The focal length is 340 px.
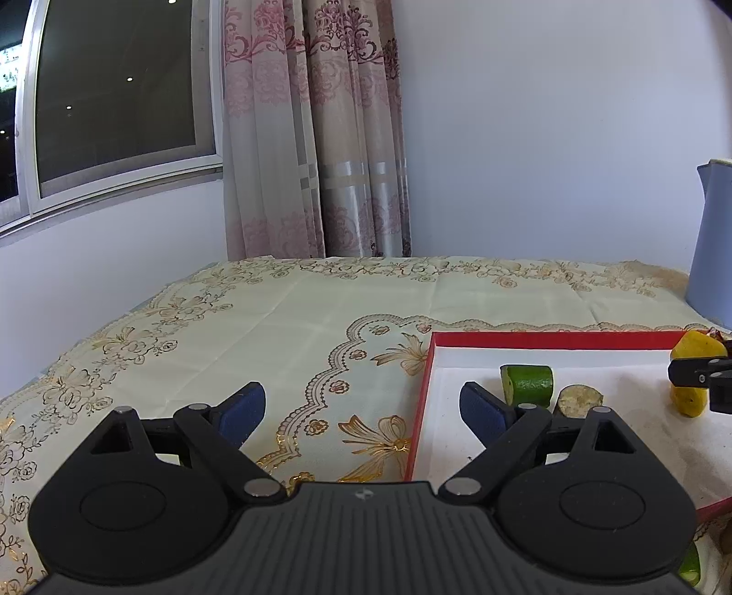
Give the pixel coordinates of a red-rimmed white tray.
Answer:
(428, 381)

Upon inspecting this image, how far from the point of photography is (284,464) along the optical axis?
0.211 meters

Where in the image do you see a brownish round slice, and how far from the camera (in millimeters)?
[580, 401], 185 millimeters

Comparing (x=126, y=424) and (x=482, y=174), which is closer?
(x=126, y=424)

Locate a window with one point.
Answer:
(115, 92)

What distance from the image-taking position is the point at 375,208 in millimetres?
1066

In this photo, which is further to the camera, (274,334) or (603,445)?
(274,334)

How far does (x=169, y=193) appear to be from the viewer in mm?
780

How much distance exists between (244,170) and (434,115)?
28.67 inches

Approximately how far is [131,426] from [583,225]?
123.2cm

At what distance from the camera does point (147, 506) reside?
0.048 metres

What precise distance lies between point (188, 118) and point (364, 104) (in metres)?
0.532

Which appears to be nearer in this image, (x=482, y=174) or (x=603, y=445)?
(x=603, y=445)

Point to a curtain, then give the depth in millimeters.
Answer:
[316, 137], 828 millimeters

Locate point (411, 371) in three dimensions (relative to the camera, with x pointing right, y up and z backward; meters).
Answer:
(0.043, -0.060, -0.300)

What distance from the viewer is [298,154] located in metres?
0.809

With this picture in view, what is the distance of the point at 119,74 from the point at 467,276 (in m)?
0.984

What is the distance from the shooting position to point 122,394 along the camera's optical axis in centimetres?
28.1

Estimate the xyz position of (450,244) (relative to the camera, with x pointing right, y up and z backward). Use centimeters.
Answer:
(33.1, 22.8, -126.0)

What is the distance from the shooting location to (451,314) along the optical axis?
0.394 metres

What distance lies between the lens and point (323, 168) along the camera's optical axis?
0.861 metres
